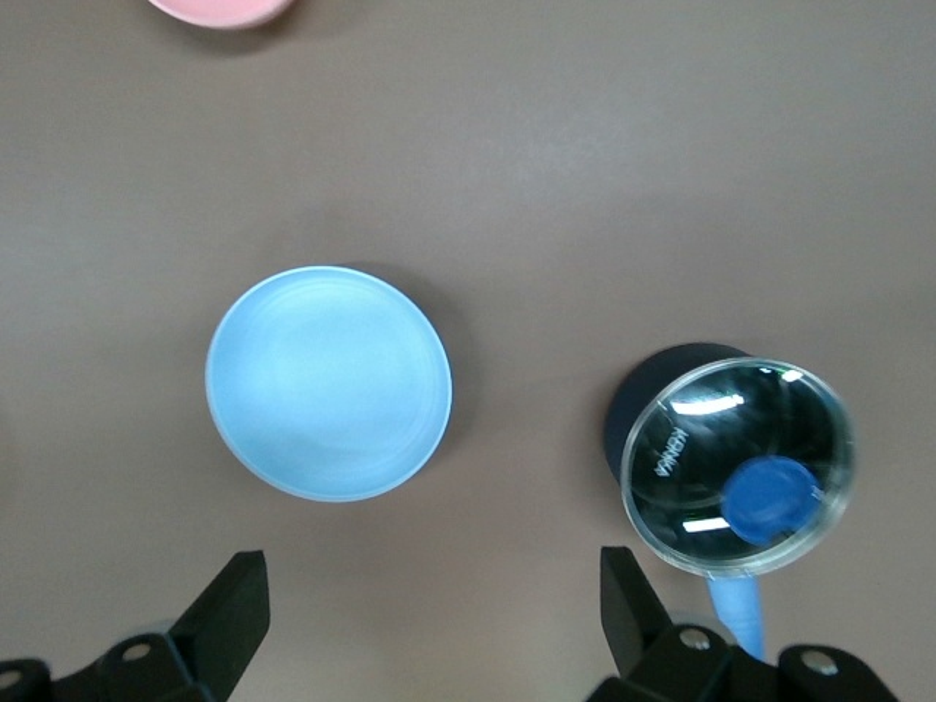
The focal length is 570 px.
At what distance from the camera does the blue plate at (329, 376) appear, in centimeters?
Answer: approx. 47.2 centimeters
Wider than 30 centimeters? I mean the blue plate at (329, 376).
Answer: nope
